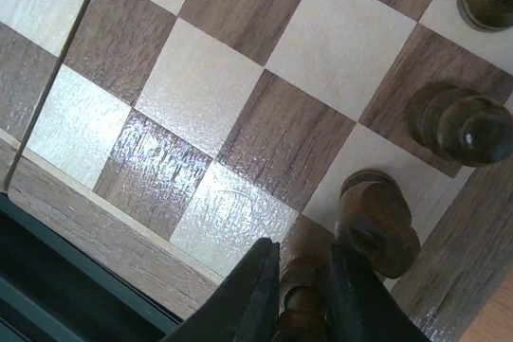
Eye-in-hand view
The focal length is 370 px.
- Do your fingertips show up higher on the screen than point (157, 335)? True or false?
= true
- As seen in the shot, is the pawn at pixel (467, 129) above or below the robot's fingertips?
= above
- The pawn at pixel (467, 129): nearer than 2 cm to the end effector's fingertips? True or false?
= false
